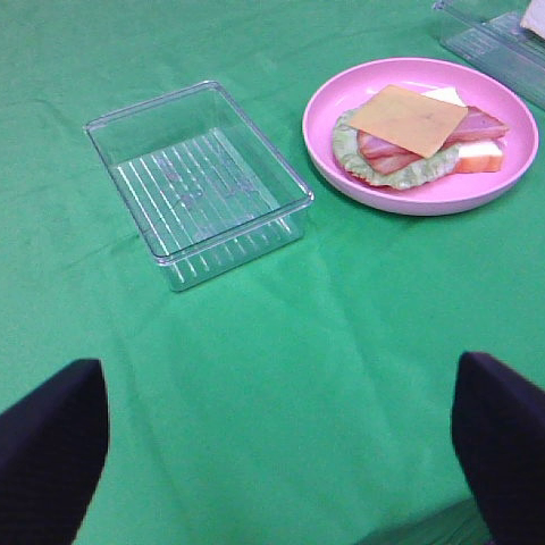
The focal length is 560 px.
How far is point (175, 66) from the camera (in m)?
0.65
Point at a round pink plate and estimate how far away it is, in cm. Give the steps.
Pixel: (453, 193)
Edge pixels: (304, 136), (537, 136)
Size in the image = 537 - 304 = 233 px
Real size ~ 20.6 cm
Distance from the camera = focal length * real size / size in the image = 560 * 20.6 / 233 = 49.5 cm
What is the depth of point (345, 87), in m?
0.57
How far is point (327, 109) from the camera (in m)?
0.56
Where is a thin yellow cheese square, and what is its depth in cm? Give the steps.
Pixel: (400, 116)
Edge pixels: (369, 100), (448, 133)
Size in the image = sqrt((448 - 369)**2 + (133 - 100)**2) = 86 px
Real size ~ 7.9 cm
Distance from the camera = focal length * real size / size in the image = 560 * 7.9 / 86 = 51.4 cm
